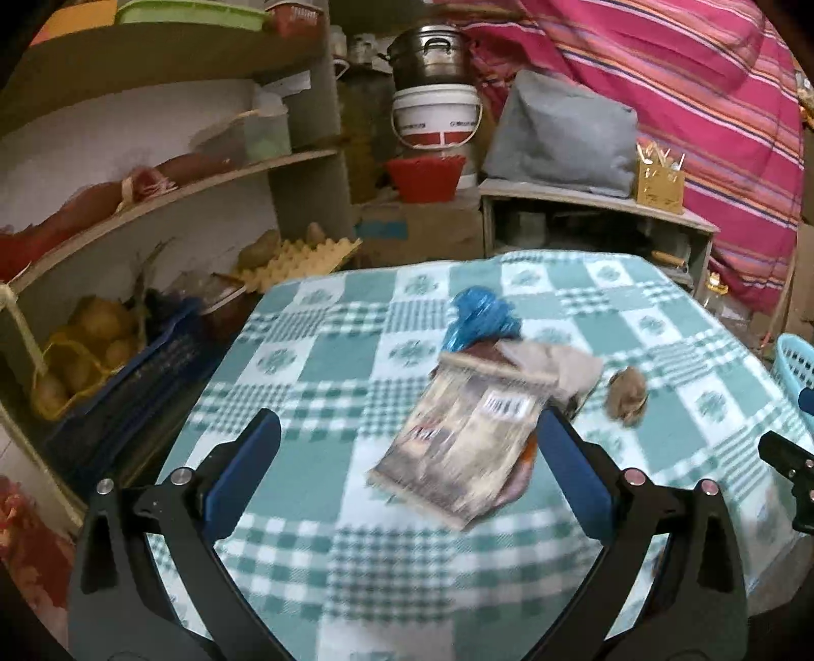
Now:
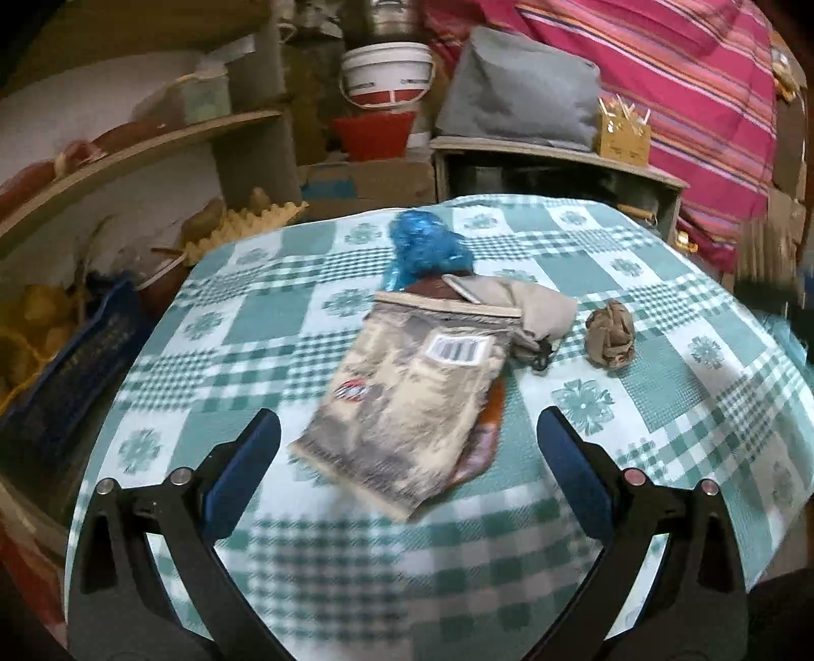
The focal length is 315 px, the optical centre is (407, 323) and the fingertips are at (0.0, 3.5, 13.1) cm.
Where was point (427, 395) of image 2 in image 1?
[481, 439]
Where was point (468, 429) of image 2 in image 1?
[511, 466]
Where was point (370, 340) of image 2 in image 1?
[436, 393]
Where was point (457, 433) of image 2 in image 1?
[503, 468]
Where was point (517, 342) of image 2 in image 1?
[552, 400]
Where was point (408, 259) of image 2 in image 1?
[469, 327]
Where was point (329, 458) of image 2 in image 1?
[401, 484]
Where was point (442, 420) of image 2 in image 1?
[493, 458]
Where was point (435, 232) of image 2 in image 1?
[492, 306]
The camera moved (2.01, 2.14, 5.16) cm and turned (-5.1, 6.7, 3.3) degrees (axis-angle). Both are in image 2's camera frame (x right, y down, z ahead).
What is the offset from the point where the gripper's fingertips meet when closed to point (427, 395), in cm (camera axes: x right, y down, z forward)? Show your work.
Match in image 1: (481, 439)
Lens distortion: too large to triangulate
Estimated depth ≈ 15.4 cm
Right of the camera = (x - centre x) * depth / focal length = (427 - 407) * 15.4 / 315 = 1.0 cm
Down from the camera = (y - centre y) * depth / focal length = (395 - 323) * 15.4 / 315 = 3.5 cm
From the fingertips = (right, down, depth) - fingertips = (1.0, 3.5, 15.4) - (0.0, 3.5, 13.1) = (1.0, 0.0, 2.3) cm
Would closing now pinch that exact spot? no
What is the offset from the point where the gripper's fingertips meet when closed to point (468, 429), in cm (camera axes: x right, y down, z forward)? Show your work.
Match in image 1: (511, 466)
Lens distortion: too large to triangulate
Estimated depth ≈ 13.7 cm
Right of the camera ≈ 2.8 cm
Down from the camera ≈ 4.9 cm
From the fingertips = (right, down, depth) - fingertips = (2.8, 4.9, 13.7) - (0.0, 3.5, 13.1) = (2.8, 1.4, 0.6) cm
Would closing now pinch that exact spot? maybe
